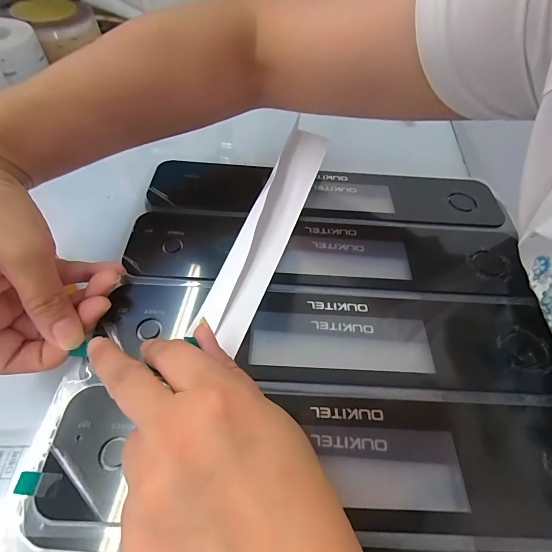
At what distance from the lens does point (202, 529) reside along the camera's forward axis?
0.12m

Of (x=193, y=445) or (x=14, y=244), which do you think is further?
(x=14, y=244)

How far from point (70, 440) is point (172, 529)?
0.09 metres

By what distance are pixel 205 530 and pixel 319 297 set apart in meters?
0.15

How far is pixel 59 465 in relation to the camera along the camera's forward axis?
6.71 inches

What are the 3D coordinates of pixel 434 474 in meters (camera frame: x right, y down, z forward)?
(0.086, 0.107, 0.181)

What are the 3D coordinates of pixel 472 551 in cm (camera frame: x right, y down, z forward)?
(9.5, 13.2, 16.2)

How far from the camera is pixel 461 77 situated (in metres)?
0.20

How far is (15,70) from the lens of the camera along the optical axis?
0.38 m

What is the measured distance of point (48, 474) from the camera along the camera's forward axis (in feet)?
0.55

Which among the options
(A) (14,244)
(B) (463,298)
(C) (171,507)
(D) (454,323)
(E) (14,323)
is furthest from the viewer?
(D) (454,323)

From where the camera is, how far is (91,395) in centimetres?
19.3

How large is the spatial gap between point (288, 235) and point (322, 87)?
0.11 metres

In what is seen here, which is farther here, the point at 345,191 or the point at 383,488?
the point at 345,191

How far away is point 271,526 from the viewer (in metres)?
0.12

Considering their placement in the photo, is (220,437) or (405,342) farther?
(405,342)

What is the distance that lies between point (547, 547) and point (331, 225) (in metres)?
0.23

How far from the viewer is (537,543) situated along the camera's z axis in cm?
16.5

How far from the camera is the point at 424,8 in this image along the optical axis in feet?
0.63

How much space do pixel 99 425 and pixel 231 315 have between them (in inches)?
3.76

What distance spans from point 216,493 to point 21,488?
0.11 metres

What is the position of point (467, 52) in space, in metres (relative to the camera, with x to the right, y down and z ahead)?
(0.109, -0.128, 0.192)

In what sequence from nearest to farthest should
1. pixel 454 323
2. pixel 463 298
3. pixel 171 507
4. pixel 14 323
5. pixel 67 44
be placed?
pixel 171 507 → pixel 14 323 → pixel 463 298 → pixel 454 323 → pixel 67 44
